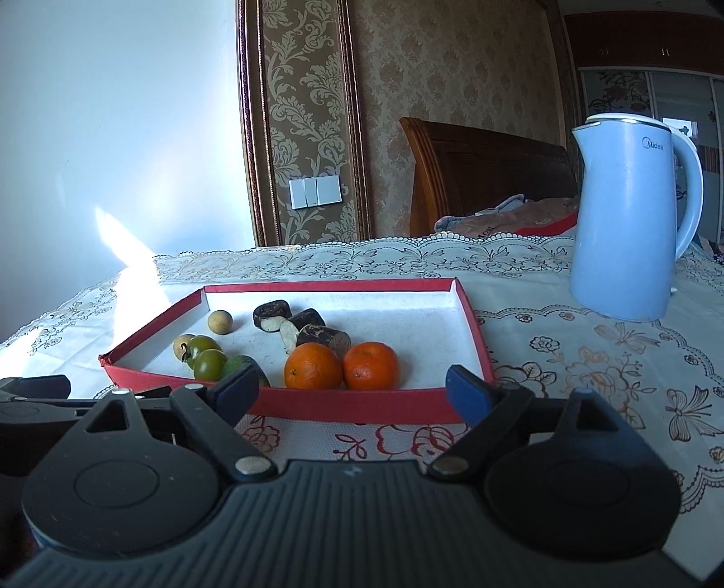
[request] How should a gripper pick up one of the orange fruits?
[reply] Grip it gently around its sides so the fruit isn't squashed or bruised.
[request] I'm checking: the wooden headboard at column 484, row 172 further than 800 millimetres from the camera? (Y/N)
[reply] Y
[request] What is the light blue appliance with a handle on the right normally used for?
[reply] Boiling water
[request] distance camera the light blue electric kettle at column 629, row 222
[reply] 267 millimetres
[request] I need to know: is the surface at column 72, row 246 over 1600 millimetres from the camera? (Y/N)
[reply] N
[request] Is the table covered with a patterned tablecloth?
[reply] Yes, the table has a patterned cloth on it.
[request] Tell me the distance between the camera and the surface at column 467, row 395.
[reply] 103 millimetres
